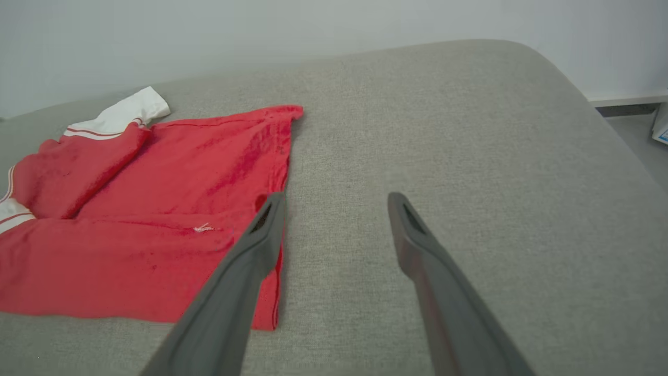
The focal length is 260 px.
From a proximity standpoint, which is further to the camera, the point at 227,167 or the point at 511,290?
the point at 227,167

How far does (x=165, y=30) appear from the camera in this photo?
531mm

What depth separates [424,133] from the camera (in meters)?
0.261

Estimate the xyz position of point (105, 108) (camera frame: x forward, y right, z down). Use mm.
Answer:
(415, -382, -128)

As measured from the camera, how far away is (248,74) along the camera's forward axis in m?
0.402

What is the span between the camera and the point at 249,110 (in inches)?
12.86

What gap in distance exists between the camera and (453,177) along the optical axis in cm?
22.7

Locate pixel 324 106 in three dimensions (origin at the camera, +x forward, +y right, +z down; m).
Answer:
(0.308, -0.010, -0.094)

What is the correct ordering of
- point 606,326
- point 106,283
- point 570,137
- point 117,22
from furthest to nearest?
point 117,22 → point 570,137 → point 106,283 → point 606,326

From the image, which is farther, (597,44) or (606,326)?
(597,44)

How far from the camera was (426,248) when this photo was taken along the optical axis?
0.077 m

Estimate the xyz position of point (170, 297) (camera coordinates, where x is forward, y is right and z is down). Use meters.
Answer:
(0.198, -0.128, 0.090)

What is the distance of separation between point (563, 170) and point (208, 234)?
1.045 ft

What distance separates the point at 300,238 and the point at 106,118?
0.378 metres

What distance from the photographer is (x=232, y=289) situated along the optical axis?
66mm

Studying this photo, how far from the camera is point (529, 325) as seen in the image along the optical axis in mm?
162

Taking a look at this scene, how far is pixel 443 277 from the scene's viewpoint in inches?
2.71

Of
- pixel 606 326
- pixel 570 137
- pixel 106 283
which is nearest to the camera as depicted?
pixel 606 326

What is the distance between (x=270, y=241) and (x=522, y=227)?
0.205 meters

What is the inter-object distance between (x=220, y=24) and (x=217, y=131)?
0.363 meters

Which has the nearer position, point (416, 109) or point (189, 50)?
point (416, 109)

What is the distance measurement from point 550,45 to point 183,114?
2.408 ft

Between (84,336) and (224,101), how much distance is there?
0.965 ft
